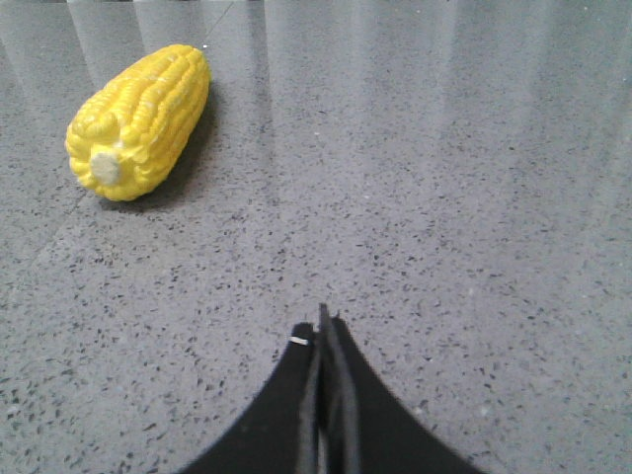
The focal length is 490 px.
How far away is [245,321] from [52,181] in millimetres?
158

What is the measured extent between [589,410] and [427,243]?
9.0 cm

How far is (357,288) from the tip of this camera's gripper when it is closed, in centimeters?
8.0

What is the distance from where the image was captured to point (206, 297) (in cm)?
19.3

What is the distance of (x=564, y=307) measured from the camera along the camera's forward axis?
184mm

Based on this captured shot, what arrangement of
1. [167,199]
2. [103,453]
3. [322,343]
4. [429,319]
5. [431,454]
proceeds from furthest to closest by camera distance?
[167,199]
[429,319]
[103,453]
[322,343]
[431,454]

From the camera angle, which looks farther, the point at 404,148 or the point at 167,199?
the point at 404,148

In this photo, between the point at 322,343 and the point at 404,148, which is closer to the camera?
the point at 322,343

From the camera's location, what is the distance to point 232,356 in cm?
16.9

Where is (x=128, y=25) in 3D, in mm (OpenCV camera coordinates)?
(-203, -222, 543)

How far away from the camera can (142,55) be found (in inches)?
17.70

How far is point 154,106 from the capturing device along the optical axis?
239 millimetres

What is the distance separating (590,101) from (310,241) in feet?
0.814

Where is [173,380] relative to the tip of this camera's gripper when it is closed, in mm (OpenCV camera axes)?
(-49, 19, 45)

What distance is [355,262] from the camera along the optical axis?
0.682ft

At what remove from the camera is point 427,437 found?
6.9 cm

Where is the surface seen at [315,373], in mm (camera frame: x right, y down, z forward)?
(0, 27, 88)

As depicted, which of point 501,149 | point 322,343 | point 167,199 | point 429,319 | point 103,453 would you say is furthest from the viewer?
point 501,149

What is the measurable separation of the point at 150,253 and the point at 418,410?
0.131 meters

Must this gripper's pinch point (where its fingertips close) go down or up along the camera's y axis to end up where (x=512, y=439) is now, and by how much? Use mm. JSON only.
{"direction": "down", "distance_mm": 30}

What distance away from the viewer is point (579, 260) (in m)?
0.206

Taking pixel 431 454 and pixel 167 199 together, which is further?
pixel 167 199

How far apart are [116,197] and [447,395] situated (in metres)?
0.173

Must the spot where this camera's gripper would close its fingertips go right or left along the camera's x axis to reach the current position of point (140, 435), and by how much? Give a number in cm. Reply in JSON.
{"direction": "left", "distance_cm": 5.4}

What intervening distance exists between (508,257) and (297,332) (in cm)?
13.5

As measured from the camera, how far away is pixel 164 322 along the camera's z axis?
0.598 ft

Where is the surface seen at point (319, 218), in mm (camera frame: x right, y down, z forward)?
(3, -3, 235)
